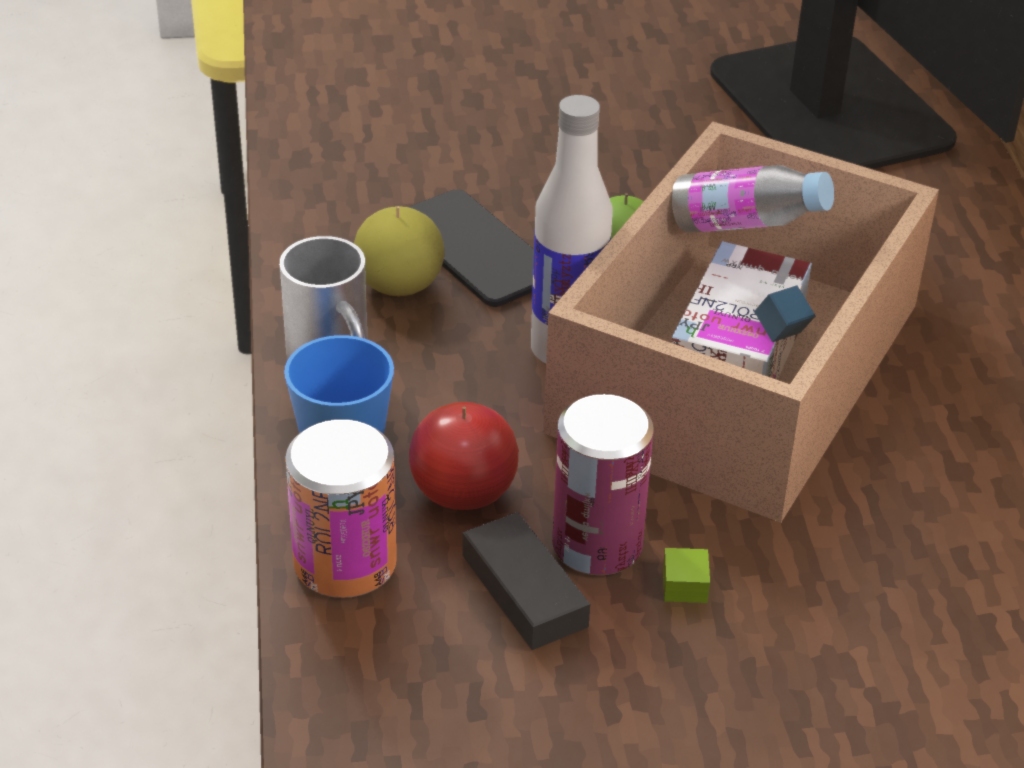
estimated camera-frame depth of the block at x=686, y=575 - 1.34 m
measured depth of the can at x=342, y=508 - 1.28 m
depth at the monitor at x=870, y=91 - 1.86 m
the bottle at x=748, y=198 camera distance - 1.49 m
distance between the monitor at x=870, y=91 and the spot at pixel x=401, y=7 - 0.49 m
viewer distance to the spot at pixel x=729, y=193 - 1.50 m
